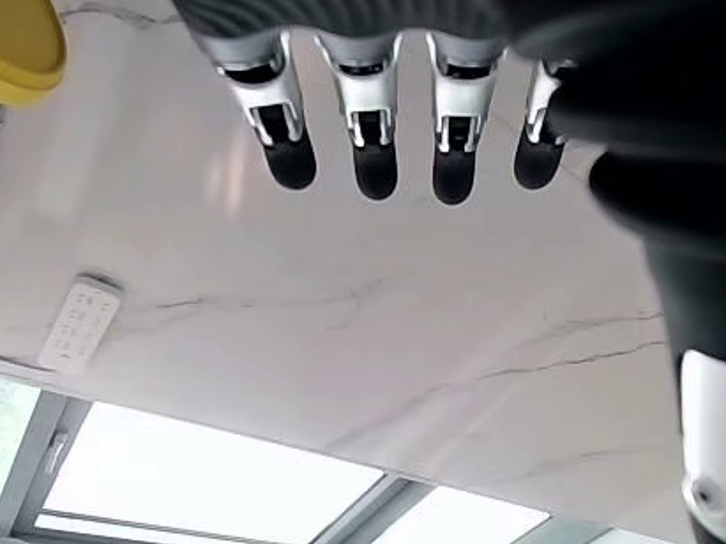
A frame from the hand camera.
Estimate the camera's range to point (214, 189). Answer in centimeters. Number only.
82.0
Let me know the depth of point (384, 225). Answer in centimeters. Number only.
86.0
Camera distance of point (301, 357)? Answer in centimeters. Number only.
102.9
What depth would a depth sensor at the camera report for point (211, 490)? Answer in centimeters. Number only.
212.1
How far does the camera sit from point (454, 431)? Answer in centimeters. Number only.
120.5
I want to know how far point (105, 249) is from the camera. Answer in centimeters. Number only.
87.0
